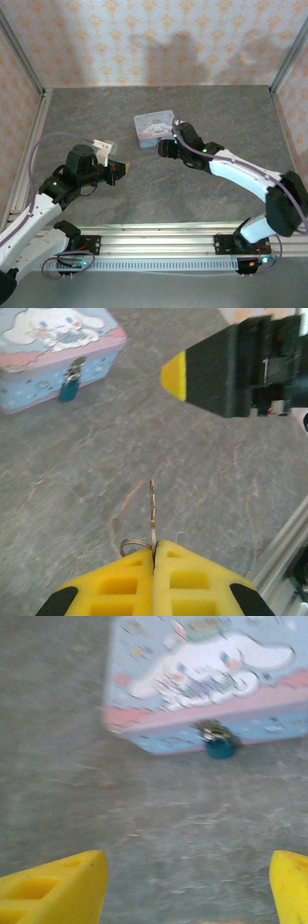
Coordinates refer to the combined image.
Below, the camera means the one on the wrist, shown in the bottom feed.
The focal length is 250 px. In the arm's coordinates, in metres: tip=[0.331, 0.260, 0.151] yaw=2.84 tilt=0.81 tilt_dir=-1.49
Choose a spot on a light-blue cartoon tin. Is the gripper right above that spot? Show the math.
Light-blue cartoon tin: at (217, 674)
Where the gripper would land: (247, 850)
Error right in the image ≈ -0.002 m
Error up in the image ≈ 0.126 m
Image right, in the arm's axes = (cos(yaw), sin(yaw)) = (cos(2.84), sin(2.84)) = (-0.955, 0.297)
Image up, in the arm's axes = (-sin(yaw), cos(yaw)) = (-0.297, -0.955)
Move = error right × image right + error up × image up = -0.002 × (-0.955, 0.297) + 0.126 × (-0.297, -0.955) = (-0.036, -0.121) m
Goal = tip + move = (0.331, 0.260) + (-0.036, -0.121) = (0.295, 0.139) m
Distance to move = √((-0.036)² + (-0.121)²) = 0.126 m
Lined up (within 0.02 m)? 0.126 ≥ 0.02, so no
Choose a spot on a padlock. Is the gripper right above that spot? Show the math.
Padlock: at (221, 748)
Where the gripper would land: (247, 850)
Error right in the image ≈ -0.014 m
Error up in the image ≈ 0.088 m
Image right, in the arm's axes = (cos(yaw), sin(yaw)) = (cos(2.84), sin(2.84)) = (-0.955, 0.297)
Image up, in the arm's axes = (-sin(yaw), cos(yaw)) = (-0.297, -0.955)
Move = error right × image right + error up × image up = -0.014 × (-0.955, 0.297) + 0.088 × (-0.297, -0.955) = (-0.013, -0.088) m
Goal = tip + move = (0.331, 0.260) + (-0.013, -0.088) = (0.318, 0.172) m
Distance to move = √((-0.013)² + (-0.088)²) = 0.089 m
Lined up (within 0.02 m)? 0.089 ≥ 0.02, so no
